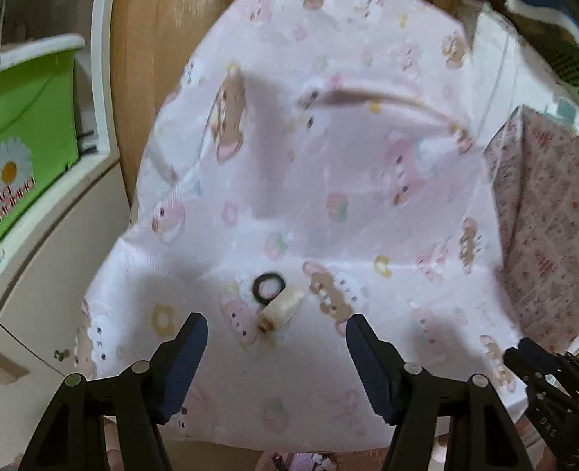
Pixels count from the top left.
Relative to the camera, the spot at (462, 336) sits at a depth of 0.243 metres.
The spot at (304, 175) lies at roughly 0.242 metres from the camera.
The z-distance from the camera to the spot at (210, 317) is 0.221 metres.
